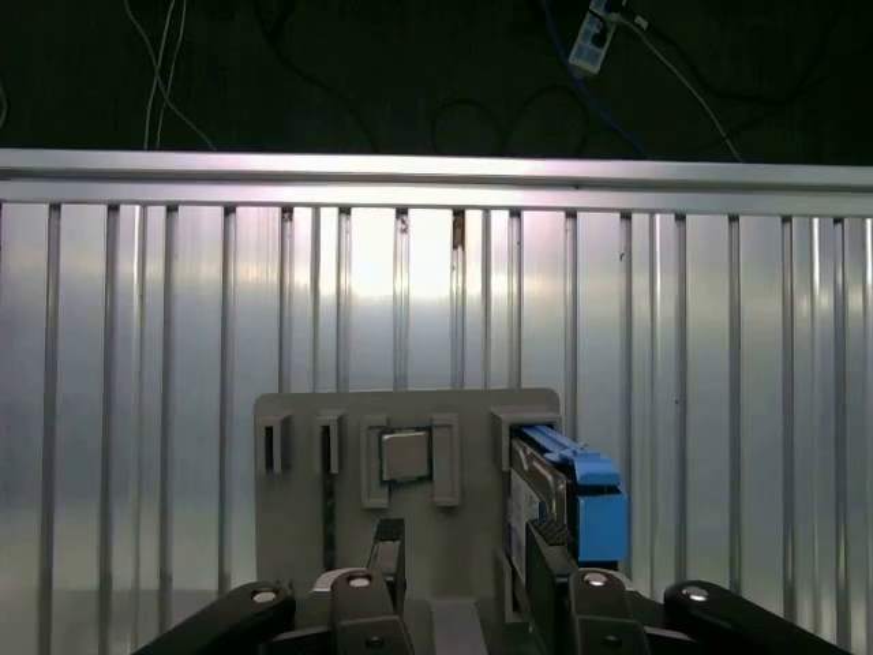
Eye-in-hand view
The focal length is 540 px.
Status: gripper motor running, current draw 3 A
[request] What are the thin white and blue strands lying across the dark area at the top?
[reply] Cables or wires
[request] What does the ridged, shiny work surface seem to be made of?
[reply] It seems to be made of metal, probably aluminium.
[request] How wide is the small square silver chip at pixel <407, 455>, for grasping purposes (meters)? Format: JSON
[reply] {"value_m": 0.032}
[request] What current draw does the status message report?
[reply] The reported current draw is 3 A.
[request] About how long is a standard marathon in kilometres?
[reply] A standard marathon is about 42.2 kilometres long.
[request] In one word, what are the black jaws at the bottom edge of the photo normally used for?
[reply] Gripping
